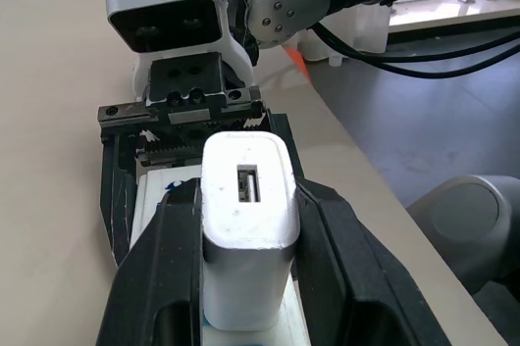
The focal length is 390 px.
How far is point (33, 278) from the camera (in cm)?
18.6
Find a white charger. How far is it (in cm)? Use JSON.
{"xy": [248, 224], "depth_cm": 8.9}
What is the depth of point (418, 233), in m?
0.186
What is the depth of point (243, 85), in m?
0.198
